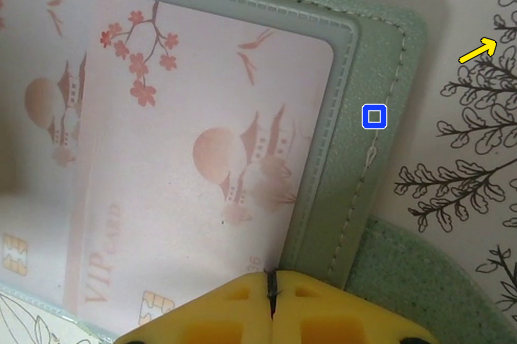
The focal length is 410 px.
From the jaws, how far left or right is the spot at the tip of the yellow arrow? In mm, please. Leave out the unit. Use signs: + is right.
41
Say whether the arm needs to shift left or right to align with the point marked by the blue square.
right
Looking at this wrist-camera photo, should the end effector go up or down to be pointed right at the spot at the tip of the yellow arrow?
up
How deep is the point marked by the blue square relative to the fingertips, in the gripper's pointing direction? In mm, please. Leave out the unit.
7
